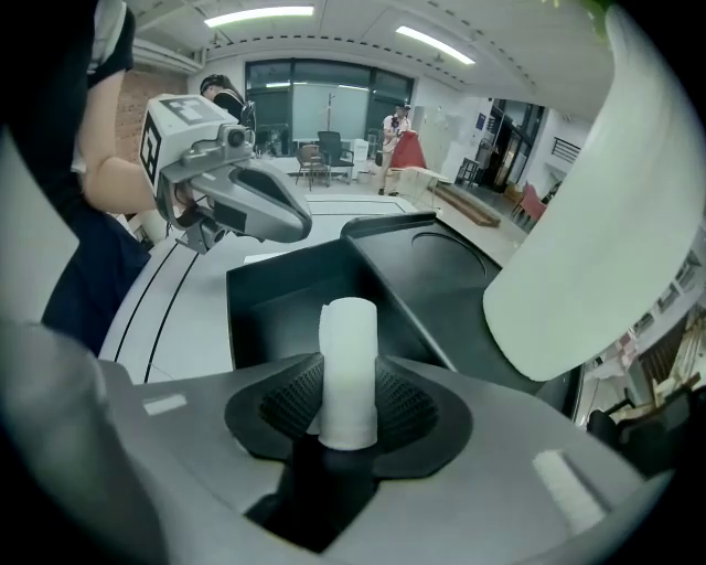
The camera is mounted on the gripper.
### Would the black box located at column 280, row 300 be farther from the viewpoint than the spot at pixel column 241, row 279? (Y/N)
Y.

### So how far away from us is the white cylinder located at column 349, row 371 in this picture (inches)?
3.4

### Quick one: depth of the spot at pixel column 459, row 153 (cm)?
323.0

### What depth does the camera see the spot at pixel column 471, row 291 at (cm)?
12.1

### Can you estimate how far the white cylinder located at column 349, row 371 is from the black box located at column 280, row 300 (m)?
0.111

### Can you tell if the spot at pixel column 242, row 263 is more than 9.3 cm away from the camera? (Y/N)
Y.

